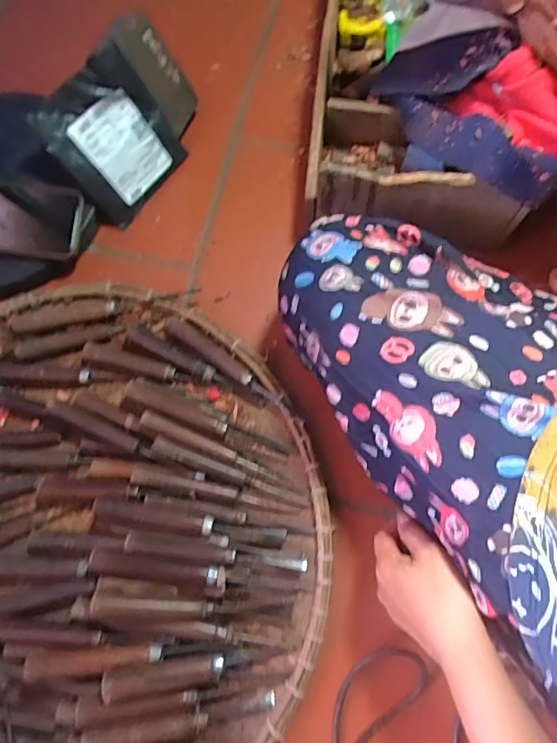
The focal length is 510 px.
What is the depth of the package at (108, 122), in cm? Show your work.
Opposite edges: (61, 85), (159, 187)
Real span ≈ 16.0 cm
Span in pixels = √((159 - 61)² + (187 - 85)²) = 141 px
Distance from the camera = focal length × real span / span in pixels = 510 × 16.0 / 141 = 57.9 cm
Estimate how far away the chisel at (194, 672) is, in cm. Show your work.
Opposite edges: (100, 687), (288, 654)
Real span ≈ 17.3 cm
Span in pixels = √((288 - 100)² + (687 - 654)²) = 191 px
Distance from the camera = focal length × real span / span in pixels = 510 × 17.3 / 191 = 46.2 cm
